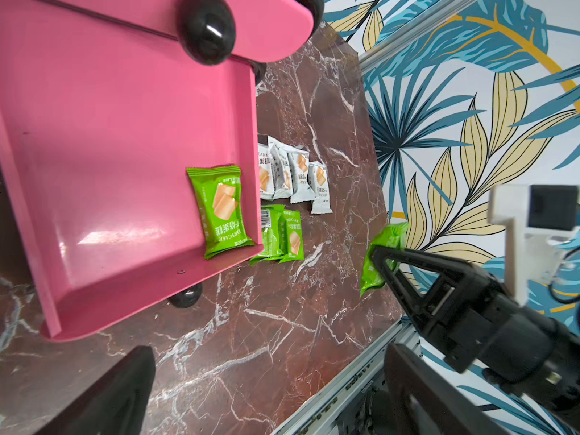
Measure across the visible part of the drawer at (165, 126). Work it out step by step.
Real size ≈ 17.7 cm
Opposite edges: (2, 173), (255, 101)
Size in the image = √((255 − 2)² + (173 − 101)²) = 263 px
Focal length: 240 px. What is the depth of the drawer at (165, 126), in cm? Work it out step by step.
Distance from the camera = focal length × real size / size in the image = 240 × 17.7 / 263 = 16.2 cm
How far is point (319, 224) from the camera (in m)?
0.436
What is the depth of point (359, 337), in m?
0.466
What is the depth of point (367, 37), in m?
0.677
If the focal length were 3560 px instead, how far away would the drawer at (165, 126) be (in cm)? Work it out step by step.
Distance from the camera = focal length × real size / size in the image = 3560 × 17.7 / 263 = 239.6 cm
